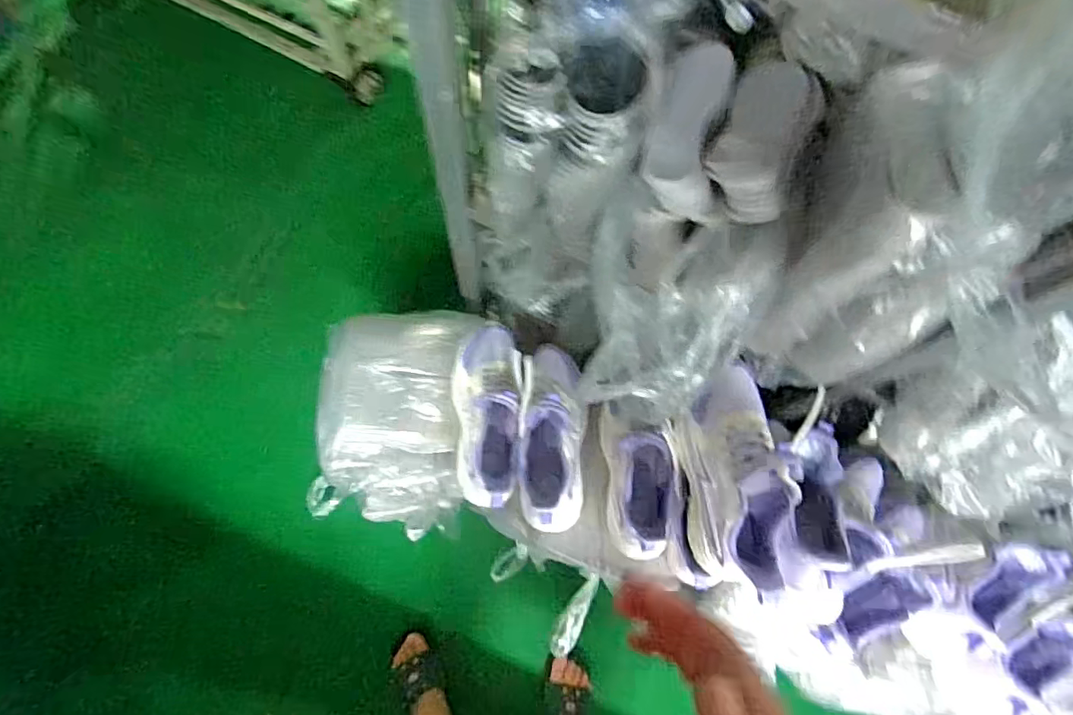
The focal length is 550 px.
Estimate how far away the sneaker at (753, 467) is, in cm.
63.1
